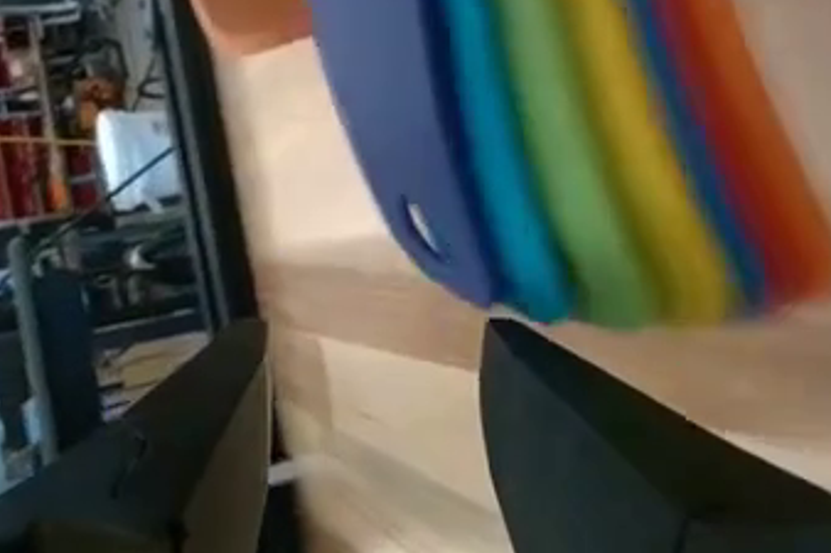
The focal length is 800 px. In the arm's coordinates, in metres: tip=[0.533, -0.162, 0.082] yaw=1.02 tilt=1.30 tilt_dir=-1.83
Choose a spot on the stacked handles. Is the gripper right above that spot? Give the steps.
Stacked handles: at (527, 274)
Spot straight below the gripper: (823, 259)
Gap right in the picture ≈ 0.009 m (as if seen from straight overhead; perspective puts the point's pixel left of the landing spot)
Gap up in the picture ≈ 0.020 m
Picture right, in the arm's axes = (cos(yaw), sin(yaw)) = (cos(1.02), sin(1.02)) = (0.523, 0.852)
Picture up, in the arm's axes = (-sin(yaw), cos(yaw)) = (-0.852, 0.523)
Move = gap right × picture right + gap up × picture up = 0.009 × (0.523, 0.852) + 0.020 × (-0.852, 0.523) = (-0.012, 0.018) m
Target = tip + move = (0.533, -0.162) + (-0.012, 0.018) = (0.521, -0.144) m
Distance to move = √((-0.012)² + 0.018²) = 0.022 m
Lined up (within 0.02 m)? 0.022 ≥ 0.02, so no
